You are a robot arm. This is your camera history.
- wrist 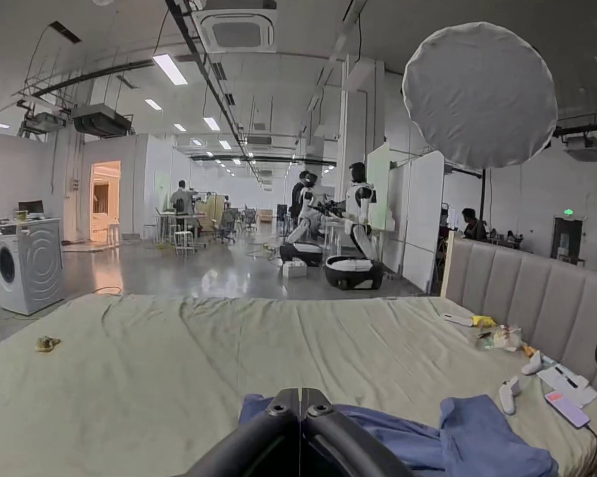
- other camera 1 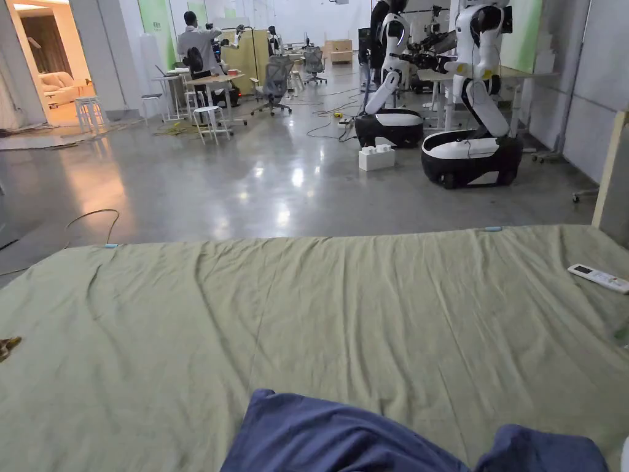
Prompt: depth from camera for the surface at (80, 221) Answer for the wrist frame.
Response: Approximately 6.05 m

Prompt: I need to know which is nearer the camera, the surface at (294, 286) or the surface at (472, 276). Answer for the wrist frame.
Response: The surface at (472, 276)

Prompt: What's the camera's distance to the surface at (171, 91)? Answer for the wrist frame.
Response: Approximately 6.63 m

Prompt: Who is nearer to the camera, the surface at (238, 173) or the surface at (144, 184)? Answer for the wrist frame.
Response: The surface at (144, 184)

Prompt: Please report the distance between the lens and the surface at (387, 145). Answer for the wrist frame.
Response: Approximately 4.11 m

